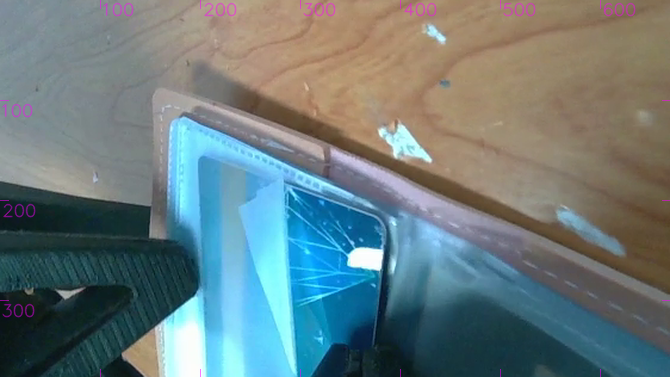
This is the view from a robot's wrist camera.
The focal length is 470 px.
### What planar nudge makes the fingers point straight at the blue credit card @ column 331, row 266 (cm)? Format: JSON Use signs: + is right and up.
{"right_cm": -0.7, "up_cm": 2.1}

